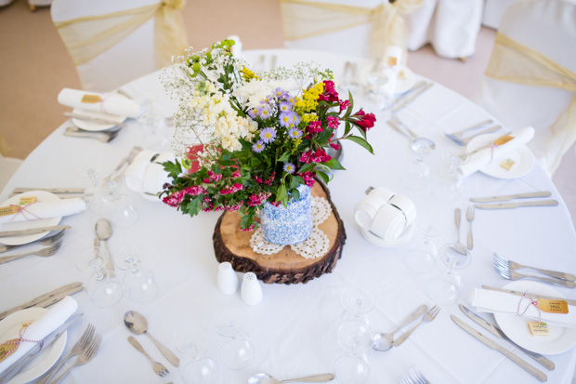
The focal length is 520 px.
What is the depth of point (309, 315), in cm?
104.7
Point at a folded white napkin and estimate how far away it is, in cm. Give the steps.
Location: (512, 307)
Opposite edges: (470, 295), (575, 321)
Size in the image = √((575 − 470)² + (321 − 295)²) = 108 px
Physical size ≈ 21.3 cm
Distance = focal length × physical size / size in the image = 520 × 21.3 / 108 = 102.6 cm
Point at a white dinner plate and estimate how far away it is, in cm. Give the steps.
Location: (514, 155)
Opposite edges: (468, 143), (531, 169)
Size in the image = √((531 − 468)² + (169 − 143)²) = 68 px
Physical size ≈ 17.1 cm
Distance = focal length × physical size / size in the image = 520 × 17.1 / 68 = 130.8 cm
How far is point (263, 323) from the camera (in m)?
1.04
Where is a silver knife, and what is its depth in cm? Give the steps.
Location: (500, 350)
Opposite edges: (450, 316), (546, 379)
Size in the image = √((546 − 450)² + (379 − 316)²) = 115 px
Physical size ≈ 21.2 cm
Distance = focal length × physical size / size in the image = 520 × 21.2 / 115 = 95.9 cm
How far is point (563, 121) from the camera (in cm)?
153.1
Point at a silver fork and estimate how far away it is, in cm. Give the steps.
Location: (517, 276)
Opposite edges: (494, 267), (575, 286)
Size in the image = √((575 − 494)² + (286 − 267)²) = 83 px
Physical size ≈ 17.5 cm
Distance = focal length × physical size / size in the image = 520 × 17.5 / 83 = 109.6 cm
